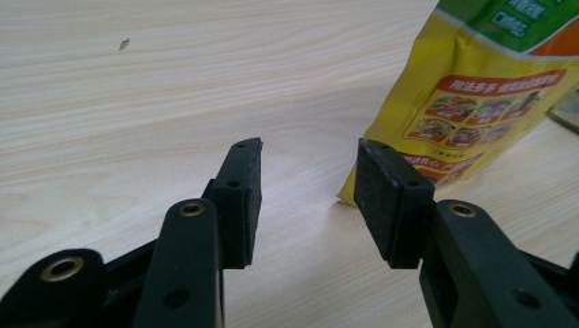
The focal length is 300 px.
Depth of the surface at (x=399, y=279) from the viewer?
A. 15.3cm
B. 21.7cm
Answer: A
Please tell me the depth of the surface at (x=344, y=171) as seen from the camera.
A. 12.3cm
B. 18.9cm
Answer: B
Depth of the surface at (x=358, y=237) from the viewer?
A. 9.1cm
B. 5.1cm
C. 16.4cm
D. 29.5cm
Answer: C
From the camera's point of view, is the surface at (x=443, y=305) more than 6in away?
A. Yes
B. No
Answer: B
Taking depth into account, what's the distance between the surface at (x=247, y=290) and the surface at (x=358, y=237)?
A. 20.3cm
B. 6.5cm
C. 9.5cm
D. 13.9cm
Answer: B
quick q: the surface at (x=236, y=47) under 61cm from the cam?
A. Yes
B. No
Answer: A
